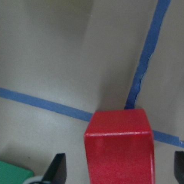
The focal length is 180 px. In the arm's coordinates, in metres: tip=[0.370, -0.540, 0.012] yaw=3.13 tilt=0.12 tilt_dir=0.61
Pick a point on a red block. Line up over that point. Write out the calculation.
Red block: pixel (118, 150)
Going straight down, the gripper lands at: (118, 156)
Offset right in the picture: about 0.002 m
Offset up in the picture: about 0.023 m
Picture right, in the arm's axes = (cos(yaw), sin(yaw)) = (cos(3.13), sin(3.13)) = (-1.000, 0.012)
Picture up, in the arm's axes = (-sin(yaw), cos(yaw)) = (-0.012, -1.000)
Move = offset right * picture right + offset up * picture up = 0.002 * (-1.000, 0.012) + 0.023 * (-0.012, -1.000) = (-0.002, -0.023) m
New position = tip + move = (0.370, -0.540) + (-0.002, -0.023) = (0.368, -0.563) m
Length of the move = sqrt((-0.002)^2 + (-0.023)^2) = 0.023 m
Lined up to begin with (within 0.02 m)? 0.023 >= 0.02, so no
